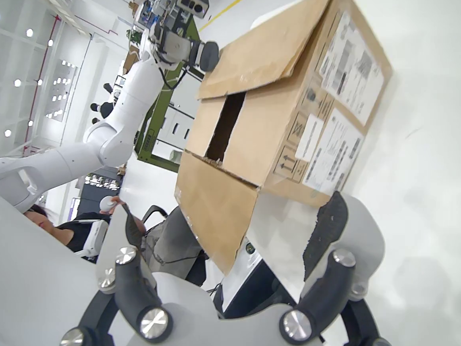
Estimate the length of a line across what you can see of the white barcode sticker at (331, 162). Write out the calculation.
Physical size ≈ 10.4 cm
Edges: (319, 191), (349, 121)
Apparent size = √((349 − 319)² + (191 − 121)²) = 76 px
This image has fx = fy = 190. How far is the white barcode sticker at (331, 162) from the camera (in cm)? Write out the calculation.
Depth = focal length × physical size ÷ apparent size = 190 × 10.4 ÷ 76 = 26.0 cm
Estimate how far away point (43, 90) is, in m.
4.96
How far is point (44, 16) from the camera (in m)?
4.43
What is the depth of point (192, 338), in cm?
5.2
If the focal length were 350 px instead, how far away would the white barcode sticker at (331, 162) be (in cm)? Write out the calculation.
Depth = focal length × physical size ÷ apparent size = 350 × 10.4 ÷ 76 = 47.9 cm
